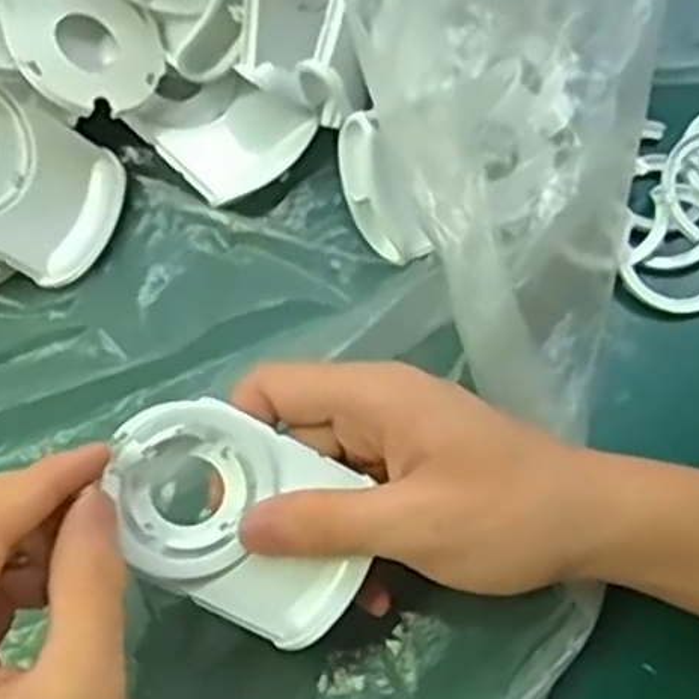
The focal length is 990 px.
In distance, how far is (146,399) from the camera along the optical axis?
382mm

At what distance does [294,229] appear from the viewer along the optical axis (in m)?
0.407

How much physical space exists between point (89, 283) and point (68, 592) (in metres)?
0.171

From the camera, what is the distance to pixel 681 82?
0.429 metres

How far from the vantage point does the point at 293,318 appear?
38.6 centimetres

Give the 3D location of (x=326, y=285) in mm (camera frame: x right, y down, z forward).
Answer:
(-9, -25, 394)

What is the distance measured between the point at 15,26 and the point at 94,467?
178mm

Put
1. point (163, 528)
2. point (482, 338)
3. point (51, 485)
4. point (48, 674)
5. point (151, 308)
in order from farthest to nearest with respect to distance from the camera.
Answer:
point (151, 308) > point (482, 338) > point (163, 528) > point (51, 485) > point (48, 674)

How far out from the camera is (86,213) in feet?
1.312

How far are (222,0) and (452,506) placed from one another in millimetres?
211

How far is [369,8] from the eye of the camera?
1.204 ft

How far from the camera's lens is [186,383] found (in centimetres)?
38.3

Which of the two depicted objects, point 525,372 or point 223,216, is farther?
point 223,216

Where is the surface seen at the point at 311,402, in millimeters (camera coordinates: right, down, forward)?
(-12, 17, 307)

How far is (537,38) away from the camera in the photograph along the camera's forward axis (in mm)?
409

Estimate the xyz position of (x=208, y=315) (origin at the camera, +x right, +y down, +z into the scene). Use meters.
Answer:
(-0.054, -0.013, 0.390)

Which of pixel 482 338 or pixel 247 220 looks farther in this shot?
pixel 247 220

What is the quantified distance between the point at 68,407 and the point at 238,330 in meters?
0.069

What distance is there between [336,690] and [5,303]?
0.196 m

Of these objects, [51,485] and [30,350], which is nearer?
[51,485]

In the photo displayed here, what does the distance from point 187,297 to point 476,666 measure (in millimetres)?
179

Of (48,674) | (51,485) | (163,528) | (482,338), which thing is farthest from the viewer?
(482,338)

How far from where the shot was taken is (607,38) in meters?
0.378
